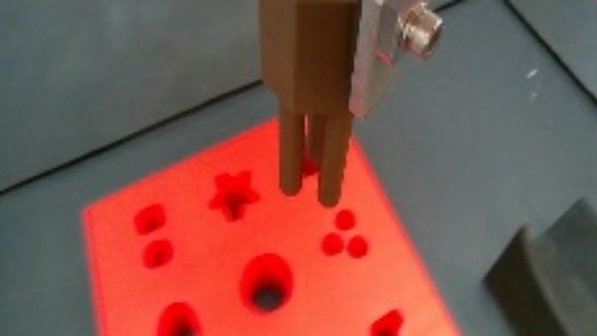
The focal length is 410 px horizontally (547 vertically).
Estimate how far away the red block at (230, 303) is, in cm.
30.0
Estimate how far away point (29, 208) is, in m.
0.382
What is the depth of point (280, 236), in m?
0.322
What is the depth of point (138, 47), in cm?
41.1
